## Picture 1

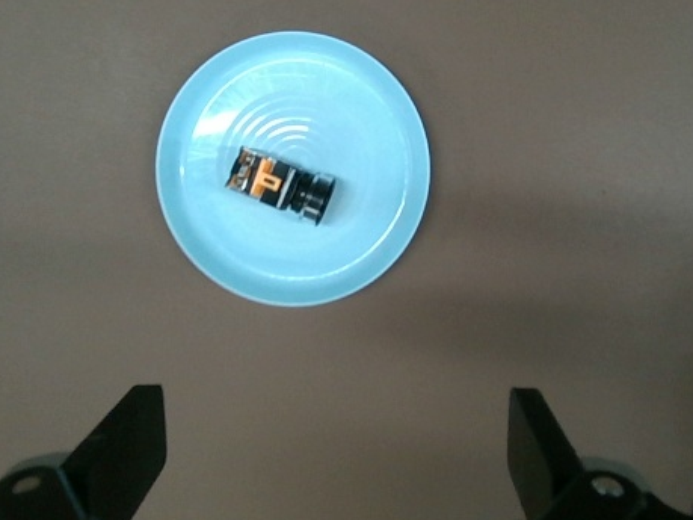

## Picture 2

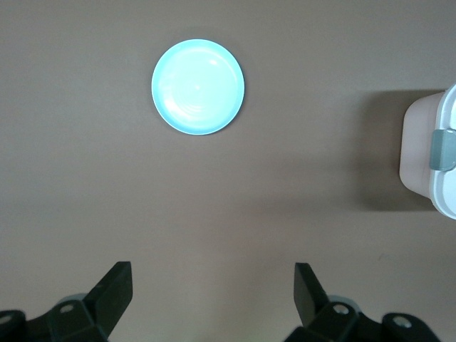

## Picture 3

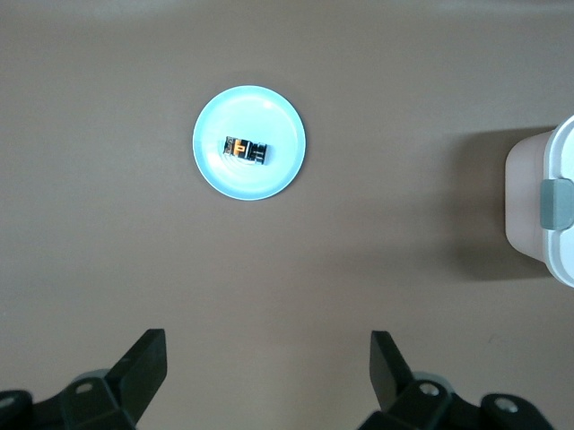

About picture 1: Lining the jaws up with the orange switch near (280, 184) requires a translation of 5.0 cm to the left and 5.2 cm up.
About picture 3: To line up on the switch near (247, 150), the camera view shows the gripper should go up.
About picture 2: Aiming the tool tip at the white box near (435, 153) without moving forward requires 33.7 cm to the right and 7.1 cm up.
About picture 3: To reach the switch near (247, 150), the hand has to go left.
